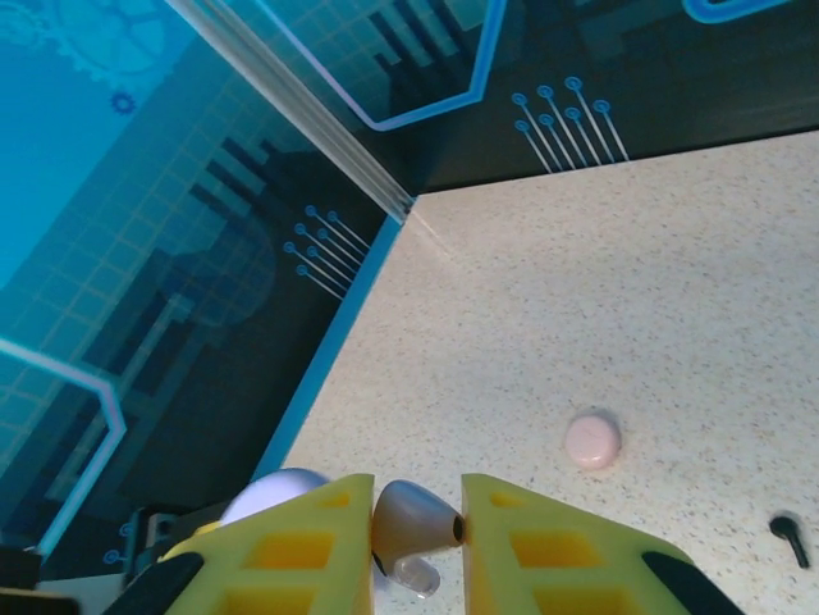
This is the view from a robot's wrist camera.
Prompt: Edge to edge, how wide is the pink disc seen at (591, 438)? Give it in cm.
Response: ~5 cm

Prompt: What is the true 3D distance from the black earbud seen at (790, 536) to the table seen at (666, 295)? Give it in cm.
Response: ~23 cm

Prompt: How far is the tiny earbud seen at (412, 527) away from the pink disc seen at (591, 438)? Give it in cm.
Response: ~40 cm

